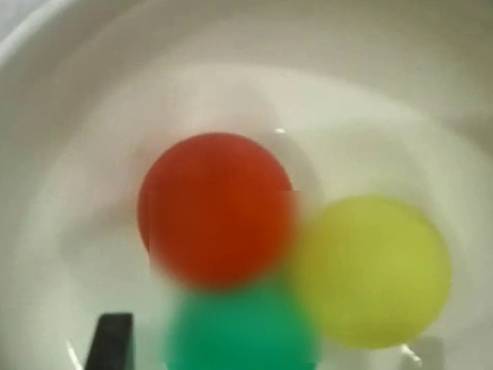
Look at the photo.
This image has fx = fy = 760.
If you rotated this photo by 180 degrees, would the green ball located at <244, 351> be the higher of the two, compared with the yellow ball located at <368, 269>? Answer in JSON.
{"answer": "yes"}
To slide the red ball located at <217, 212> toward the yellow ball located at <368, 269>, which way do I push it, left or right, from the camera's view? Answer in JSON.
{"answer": "right"}
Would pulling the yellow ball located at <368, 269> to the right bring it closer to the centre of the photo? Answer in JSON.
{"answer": "no"}
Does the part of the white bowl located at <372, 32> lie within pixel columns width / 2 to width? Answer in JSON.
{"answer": "yes"}
